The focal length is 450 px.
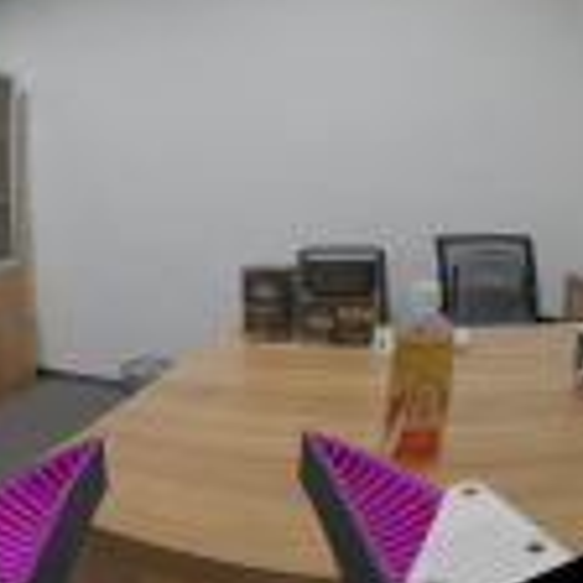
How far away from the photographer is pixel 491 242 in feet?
5.452

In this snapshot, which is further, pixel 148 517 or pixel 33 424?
pixel 33 424

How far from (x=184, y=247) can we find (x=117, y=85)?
92.1 centimetres

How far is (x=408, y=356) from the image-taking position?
443 mm

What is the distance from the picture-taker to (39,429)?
182.5cm

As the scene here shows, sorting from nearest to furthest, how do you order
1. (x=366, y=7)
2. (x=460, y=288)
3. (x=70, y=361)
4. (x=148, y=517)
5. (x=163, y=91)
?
1. (x=148, y=517)
2. (x=460, y=288)
3. (x=366, y=7)
4. (x=163, y=91)
5. (x=70, y=361)

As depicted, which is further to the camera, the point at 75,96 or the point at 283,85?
the point at 75,96

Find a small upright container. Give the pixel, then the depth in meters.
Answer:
[424,372], 0.441 meters

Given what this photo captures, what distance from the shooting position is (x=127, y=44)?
6.497 ft

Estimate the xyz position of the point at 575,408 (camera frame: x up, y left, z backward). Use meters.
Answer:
(-0.164, -0.402, -0.518)

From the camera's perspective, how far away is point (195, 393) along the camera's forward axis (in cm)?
64.4

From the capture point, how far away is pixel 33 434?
176.2cm

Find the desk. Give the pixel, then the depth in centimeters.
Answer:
(247,465), 44.8 centimeters

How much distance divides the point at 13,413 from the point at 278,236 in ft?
5.275

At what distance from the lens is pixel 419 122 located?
1.882 metres

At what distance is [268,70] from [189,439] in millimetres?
1857

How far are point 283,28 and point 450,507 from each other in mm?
2186

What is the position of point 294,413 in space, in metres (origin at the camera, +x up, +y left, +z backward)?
(-0.159, -0.007, -0.580)

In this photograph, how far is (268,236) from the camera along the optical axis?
2077 mm
